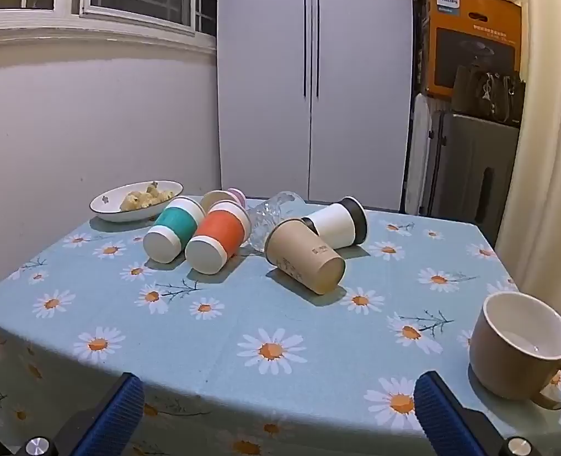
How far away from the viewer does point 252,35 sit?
62.31 inches

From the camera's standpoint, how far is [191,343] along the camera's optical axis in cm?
31.8

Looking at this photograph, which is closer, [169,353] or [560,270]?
[169,353]

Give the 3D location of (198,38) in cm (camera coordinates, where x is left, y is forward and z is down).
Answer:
(40.3, 149.8, -97.8)

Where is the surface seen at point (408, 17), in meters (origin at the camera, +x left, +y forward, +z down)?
(-0.624, 1.372, -1.079)

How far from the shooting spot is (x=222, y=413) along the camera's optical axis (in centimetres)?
25.2

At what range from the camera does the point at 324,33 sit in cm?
150.7

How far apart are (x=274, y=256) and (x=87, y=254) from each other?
325mm

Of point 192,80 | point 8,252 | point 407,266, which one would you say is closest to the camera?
point 407,266

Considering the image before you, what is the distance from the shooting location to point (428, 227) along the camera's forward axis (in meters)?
0.606

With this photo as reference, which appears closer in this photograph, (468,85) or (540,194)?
(540,194)

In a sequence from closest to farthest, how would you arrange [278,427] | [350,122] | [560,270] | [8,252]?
[278,427]
[8,252]
[560,270]
[350,122]

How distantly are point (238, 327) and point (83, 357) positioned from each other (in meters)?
0.169

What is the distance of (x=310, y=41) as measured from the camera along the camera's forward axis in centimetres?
153.9

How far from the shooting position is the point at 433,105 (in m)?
1.339

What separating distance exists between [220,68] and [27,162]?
1.240 meters

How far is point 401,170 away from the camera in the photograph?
66.33 inches

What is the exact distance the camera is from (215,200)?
1.766 feet

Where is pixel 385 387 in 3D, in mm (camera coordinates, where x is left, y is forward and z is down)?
(-94, 263, 136)

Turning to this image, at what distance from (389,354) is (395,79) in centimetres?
156.9

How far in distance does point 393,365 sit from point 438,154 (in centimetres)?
117.6

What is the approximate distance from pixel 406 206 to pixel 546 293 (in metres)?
0.909

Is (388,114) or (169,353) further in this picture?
(388,114)
